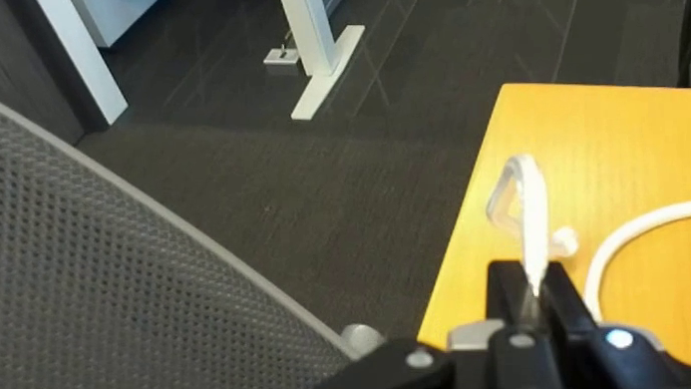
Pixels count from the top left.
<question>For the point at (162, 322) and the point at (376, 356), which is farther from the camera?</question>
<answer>The point at (162, 322), it's more distant.</answer>
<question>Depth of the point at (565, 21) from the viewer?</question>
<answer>Around 6.8 feet.</answer>
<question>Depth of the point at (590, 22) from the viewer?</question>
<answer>I'd estimate 6.7 feet.</answer>
